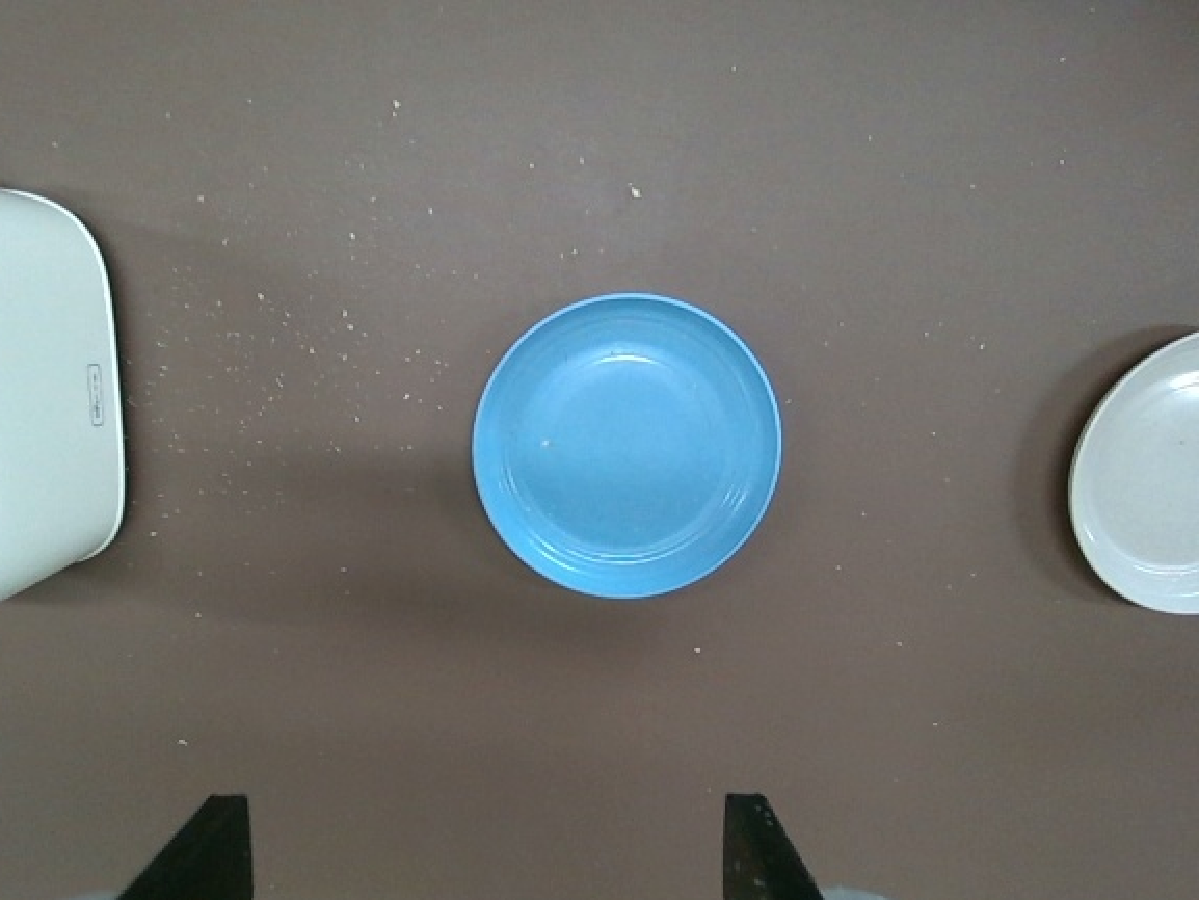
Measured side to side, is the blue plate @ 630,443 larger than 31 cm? nope
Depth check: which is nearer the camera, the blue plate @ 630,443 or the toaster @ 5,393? The toaster, it seems.
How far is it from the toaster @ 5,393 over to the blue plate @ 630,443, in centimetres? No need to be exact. 35 cm or so.
